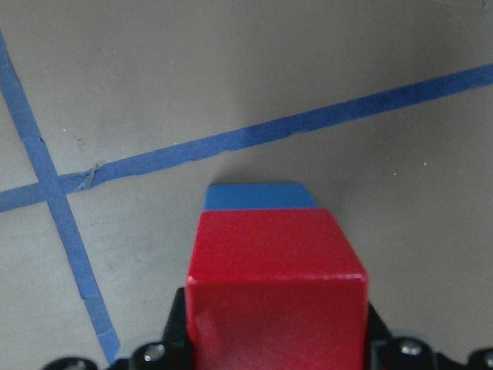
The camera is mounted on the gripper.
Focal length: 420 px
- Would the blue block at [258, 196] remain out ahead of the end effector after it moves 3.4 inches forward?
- Nope.
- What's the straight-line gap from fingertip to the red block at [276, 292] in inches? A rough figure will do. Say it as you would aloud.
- Two inches.
